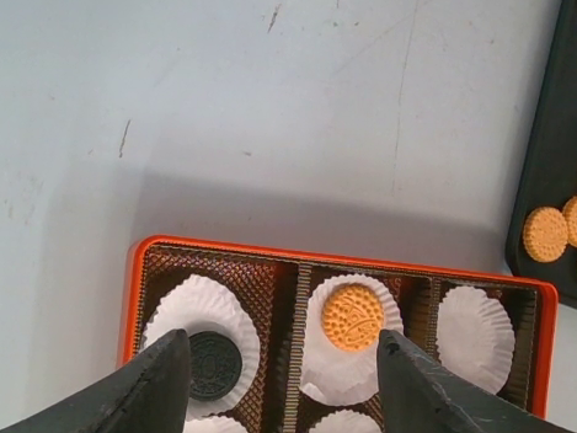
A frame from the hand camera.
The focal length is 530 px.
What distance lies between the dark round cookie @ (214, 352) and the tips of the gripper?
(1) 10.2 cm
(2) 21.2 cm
2
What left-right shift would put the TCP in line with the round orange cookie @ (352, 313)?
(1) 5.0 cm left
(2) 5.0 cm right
2
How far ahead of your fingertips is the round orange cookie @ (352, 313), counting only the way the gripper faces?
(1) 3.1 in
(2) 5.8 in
2
